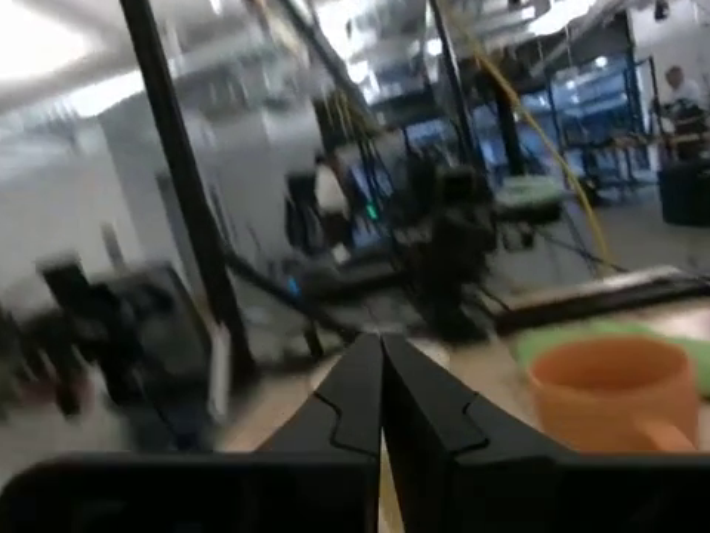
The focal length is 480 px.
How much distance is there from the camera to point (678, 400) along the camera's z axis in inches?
9.64

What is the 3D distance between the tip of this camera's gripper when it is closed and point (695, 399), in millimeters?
231

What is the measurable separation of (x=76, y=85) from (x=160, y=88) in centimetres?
451.2

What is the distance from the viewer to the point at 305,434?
0.202 ft

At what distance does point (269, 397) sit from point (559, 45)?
6.137 m

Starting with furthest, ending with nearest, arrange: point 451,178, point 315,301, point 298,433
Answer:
1. point 315,301
2. point 451,178
3. point 298,433

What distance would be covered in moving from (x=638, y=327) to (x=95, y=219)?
489.5 cm

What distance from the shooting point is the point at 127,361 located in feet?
2.765

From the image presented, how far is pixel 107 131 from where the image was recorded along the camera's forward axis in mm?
4576

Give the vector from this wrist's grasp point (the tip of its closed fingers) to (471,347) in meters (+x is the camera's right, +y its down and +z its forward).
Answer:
(0.169, 0.104, 0.624)

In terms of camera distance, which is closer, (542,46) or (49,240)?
(49,240)

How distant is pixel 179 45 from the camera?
4531 mm

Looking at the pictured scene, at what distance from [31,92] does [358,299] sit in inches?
177.79

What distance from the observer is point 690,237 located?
396.5cm

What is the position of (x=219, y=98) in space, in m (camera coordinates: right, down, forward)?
(-1.345, -1.666, 4.699)

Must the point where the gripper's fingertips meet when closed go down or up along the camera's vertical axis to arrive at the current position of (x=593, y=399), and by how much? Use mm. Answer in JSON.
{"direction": "down", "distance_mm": 49}

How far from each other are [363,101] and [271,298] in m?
4.529

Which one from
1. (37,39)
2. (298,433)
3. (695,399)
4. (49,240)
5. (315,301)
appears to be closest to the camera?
(298,433)

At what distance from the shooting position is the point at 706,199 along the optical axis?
4.381 m

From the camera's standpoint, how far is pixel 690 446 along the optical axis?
22.4cm

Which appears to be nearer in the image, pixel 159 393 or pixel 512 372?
pixel 512 372

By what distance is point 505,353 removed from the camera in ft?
2.249

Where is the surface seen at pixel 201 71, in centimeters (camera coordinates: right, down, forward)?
(-150.1, -190.5, 462.7)

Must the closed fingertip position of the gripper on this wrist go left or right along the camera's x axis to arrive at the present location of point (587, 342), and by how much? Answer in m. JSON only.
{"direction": "right", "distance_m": 0.145}

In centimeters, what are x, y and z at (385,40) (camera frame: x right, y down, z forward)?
(31.3, -234.5, 496.8)

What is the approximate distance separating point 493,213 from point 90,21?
441.1cm

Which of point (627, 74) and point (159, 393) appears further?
point (627, 74)
